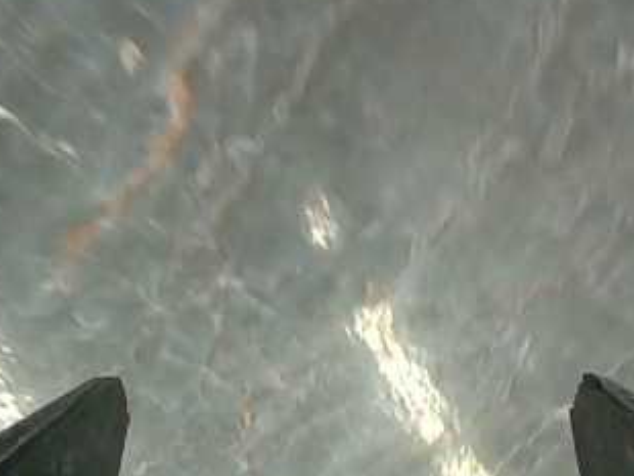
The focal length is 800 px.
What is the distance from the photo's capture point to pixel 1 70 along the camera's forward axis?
0.28 m

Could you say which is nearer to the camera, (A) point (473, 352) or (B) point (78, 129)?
(B) point (78, 129)

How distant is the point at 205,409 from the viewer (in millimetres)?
296

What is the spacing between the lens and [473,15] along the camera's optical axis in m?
0.29

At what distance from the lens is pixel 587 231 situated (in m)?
0.30

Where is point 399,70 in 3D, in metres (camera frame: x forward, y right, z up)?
(0.289, 0.030, 0.059)

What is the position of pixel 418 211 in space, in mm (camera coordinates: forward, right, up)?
(295, 37, 9)

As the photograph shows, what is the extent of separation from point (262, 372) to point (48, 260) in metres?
0.09

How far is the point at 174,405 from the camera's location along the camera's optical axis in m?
0.29

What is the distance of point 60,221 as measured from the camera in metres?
0.28

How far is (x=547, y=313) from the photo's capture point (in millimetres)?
303

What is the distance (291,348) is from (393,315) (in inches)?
1.58

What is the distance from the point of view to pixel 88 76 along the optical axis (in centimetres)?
28.0

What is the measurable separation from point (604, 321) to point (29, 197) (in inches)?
8.56

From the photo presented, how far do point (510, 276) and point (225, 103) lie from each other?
0.12 meters

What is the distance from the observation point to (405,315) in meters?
0.30

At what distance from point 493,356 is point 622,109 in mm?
105

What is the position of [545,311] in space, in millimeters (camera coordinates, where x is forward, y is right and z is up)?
(303, 88, -28)

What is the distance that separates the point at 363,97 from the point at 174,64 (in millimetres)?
66

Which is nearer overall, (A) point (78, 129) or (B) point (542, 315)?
(A) point (78, 129)
